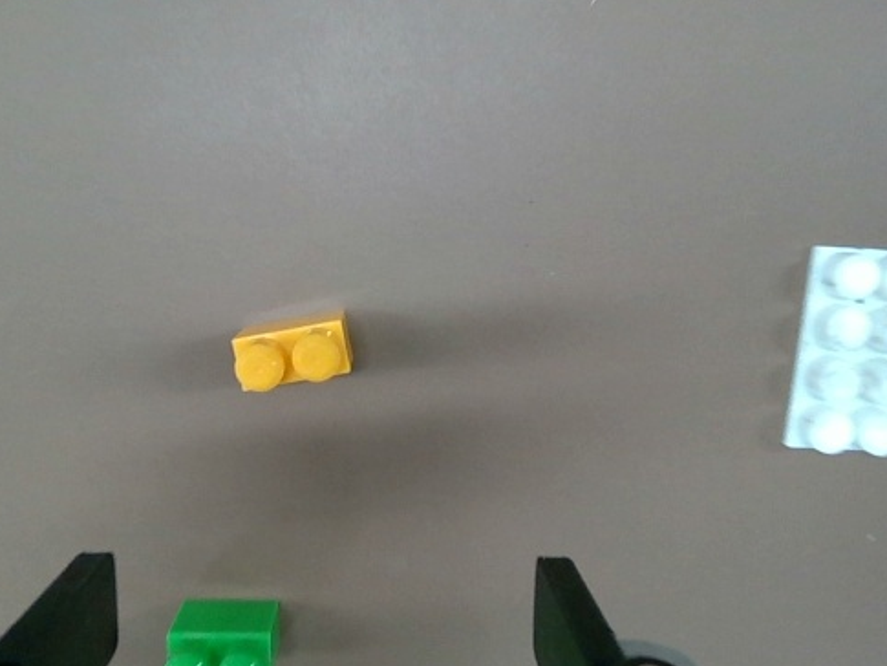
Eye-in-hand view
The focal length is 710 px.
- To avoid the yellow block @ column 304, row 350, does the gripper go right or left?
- right
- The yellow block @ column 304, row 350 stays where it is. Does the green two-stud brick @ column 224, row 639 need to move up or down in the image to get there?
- up
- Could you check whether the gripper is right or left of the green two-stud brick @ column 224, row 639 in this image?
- right
